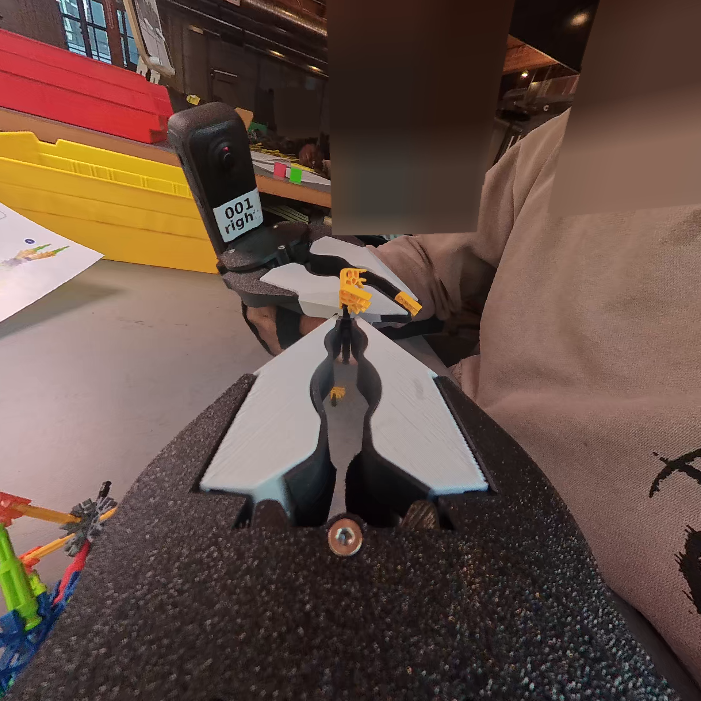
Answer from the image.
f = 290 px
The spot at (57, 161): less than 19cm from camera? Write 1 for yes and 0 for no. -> 0
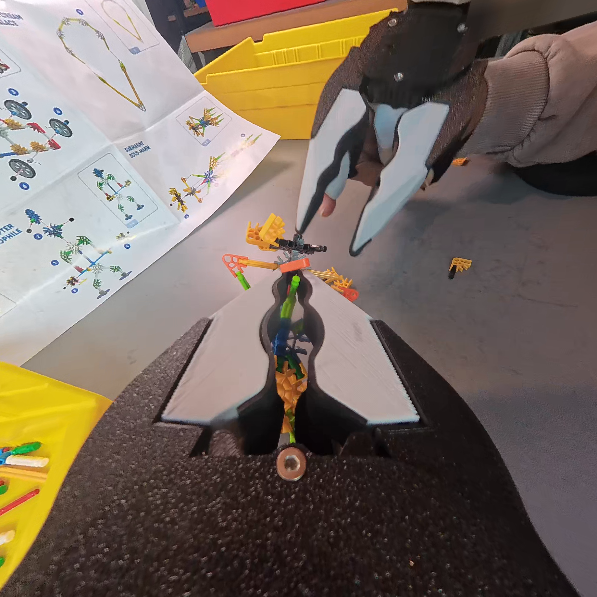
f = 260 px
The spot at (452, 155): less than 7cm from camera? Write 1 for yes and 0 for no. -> 0
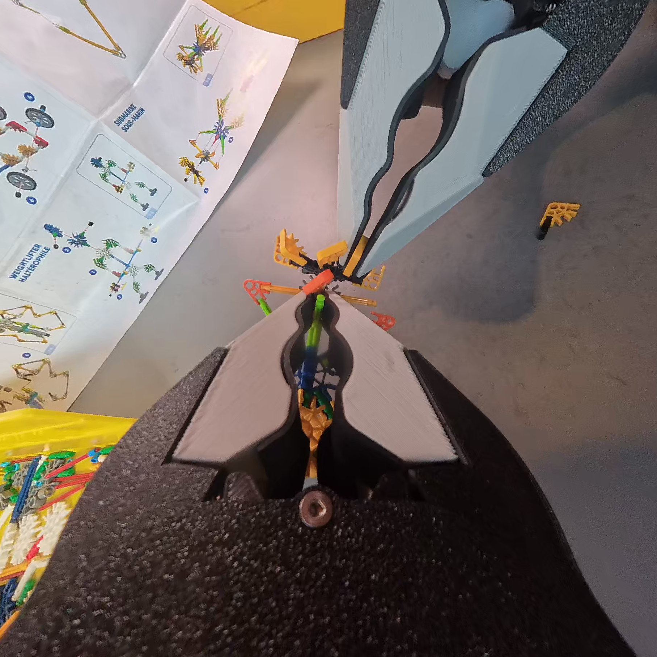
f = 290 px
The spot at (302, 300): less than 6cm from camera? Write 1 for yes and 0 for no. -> 0
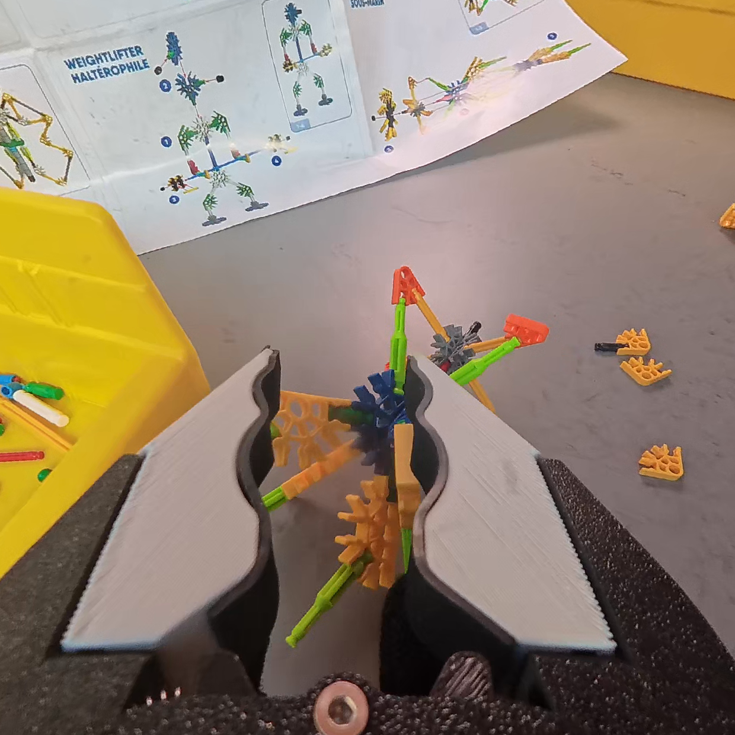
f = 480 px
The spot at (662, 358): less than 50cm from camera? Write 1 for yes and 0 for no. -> 1
